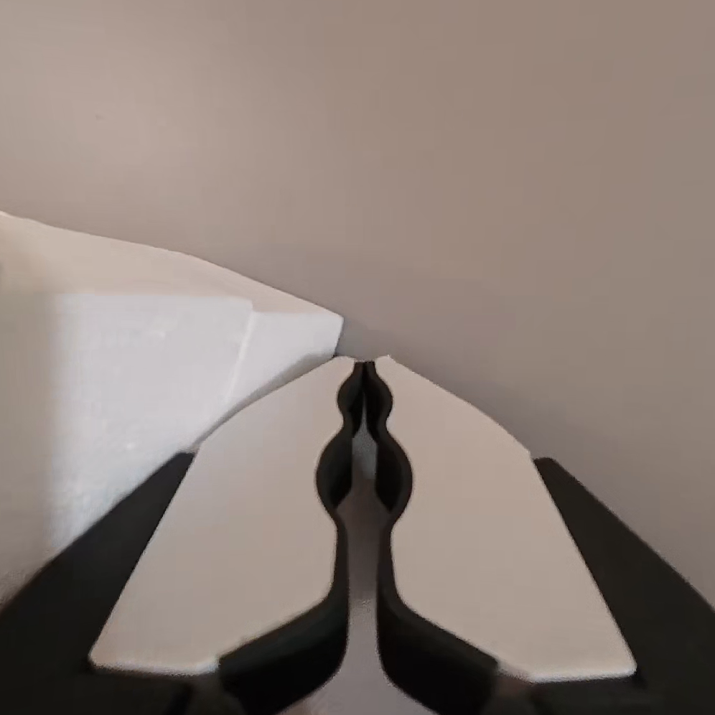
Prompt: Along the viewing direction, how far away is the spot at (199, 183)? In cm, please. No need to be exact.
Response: 16

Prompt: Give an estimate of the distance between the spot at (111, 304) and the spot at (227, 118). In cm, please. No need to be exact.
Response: 10

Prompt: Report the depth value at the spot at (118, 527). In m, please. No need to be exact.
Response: 0.08

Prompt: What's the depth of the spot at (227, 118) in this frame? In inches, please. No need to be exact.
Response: 6

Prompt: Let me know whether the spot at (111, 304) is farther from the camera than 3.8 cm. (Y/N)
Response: Y

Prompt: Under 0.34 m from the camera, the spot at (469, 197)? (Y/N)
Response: Y

